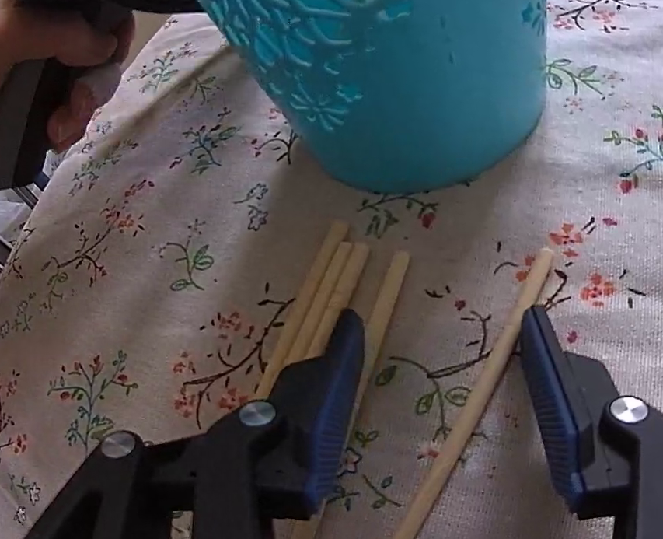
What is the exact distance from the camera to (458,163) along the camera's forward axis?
14.6cm

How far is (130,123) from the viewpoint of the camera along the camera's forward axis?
268mm

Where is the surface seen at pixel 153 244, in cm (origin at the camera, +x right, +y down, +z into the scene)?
(-8.0, -0.9, 20.2)

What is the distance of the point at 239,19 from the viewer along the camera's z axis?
109 mm

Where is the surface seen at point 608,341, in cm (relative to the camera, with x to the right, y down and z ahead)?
(7.1, 2.1, 10.9)

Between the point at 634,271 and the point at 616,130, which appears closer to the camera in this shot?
the point at 634,271

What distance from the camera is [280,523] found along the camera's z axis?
0.401ft

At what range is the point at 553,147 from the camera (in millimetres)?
146

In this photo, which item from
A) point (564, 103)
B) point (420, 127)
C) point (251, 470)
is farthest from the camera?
point (564, 103)

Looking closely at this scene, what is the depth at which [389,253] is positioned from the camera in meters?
0.153

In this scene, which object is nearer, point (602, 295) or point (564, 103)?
point (602, 295)

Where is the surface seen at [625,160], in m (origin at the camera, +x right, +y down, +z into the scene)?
(0.095, -0.034, 0.131)

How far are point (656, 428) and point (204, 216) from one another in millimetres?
177

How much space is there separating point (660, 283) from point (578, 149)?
2.23 inches

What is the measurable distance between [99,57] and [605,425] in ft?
0.746

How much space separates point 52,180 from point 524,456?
30.6cm

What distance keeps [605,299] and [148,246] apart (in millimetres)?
180

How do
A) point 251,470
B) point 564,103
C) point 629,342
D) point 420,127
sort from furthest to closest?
point 564,103
point 420,127
point 629,342
point 251,470

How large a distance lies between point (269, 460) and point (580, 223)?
4.31 inches

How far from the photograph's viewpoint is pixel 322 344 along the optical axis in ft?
0.468

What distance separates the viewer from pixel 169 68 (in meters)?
0.284

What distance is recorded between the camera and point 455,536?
0.103 m

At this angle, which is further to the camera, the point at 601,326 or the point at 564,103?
the point at 564,103
